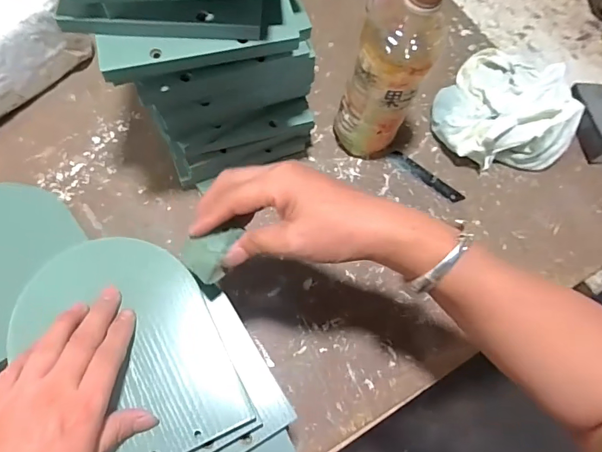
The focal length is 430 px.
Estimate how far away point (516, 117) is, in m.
0.47
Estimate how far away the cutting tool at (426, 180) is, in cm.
50.4
